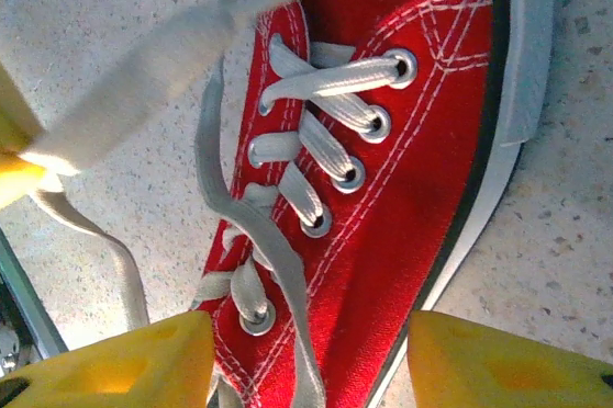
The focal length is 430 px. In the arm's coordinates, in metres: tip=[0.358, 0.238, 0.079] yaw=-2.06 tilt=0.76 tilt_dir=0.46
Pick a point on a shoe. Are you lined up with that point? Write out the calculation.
Shoe: pixel (398, 81)
Spot straight below the gripper: (386, 291)
Error right in the image ≈ 0.007 m
Error up in the image ≈ 0.058 m
Image right, in the arm's axes = (cos(yaw), sin(yaw)) = (cos(-2.06), sin(-2.06)) = (-0.470, -0.883)
Image up, in the arm's axes = (-sin(yaw), cos(yaw)) = (0.883, -0.470)
Move = error right * image right + error up * image up = 0.007 * (-0.470, -0.883) + 0.058 * (0.883, -0.470) = (0.048, -0.033) m
Target = tip + move = (0.358, 0.238) + (0.048, -0.033) = (0.406, 0.205) m
Length of the move = sqrt(0.048^2 + (-0.033)^2) = 0.058 m
Lined up (within 0.02 m)? 0.058 >= 0.02, so no
